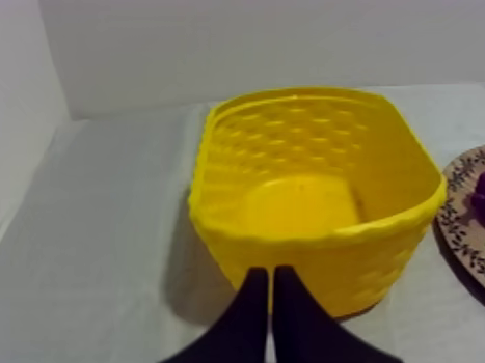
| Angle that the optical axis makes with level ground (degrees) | 36 |
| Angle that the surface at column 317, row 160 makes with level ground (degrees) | 75 |
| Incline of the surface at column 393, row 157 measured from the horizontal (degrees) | 79 |
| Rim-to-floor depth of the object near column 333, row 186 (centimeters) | 11.2 |
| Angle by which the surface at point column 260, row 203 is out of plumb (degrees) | 86 |
